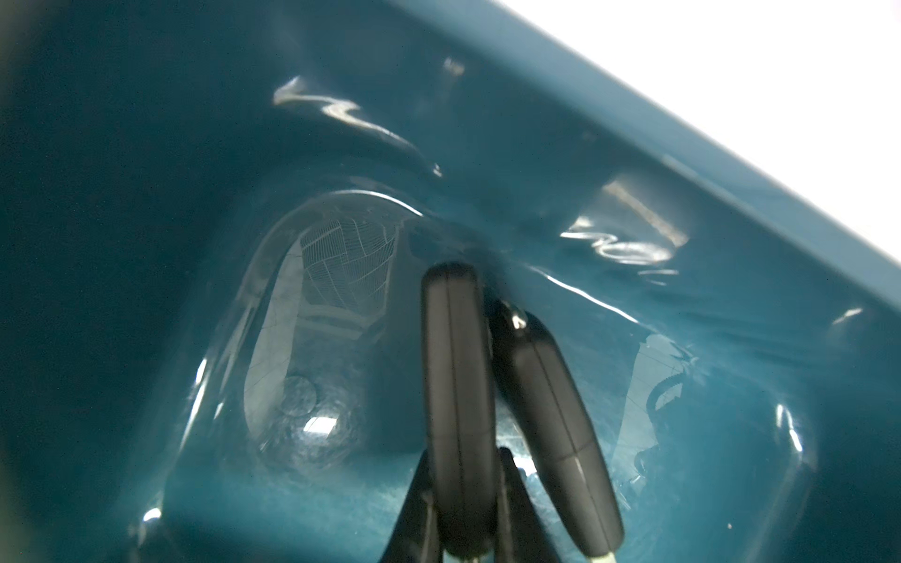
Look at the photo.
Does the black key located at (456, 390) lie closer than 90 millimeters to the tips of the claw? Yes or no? yes
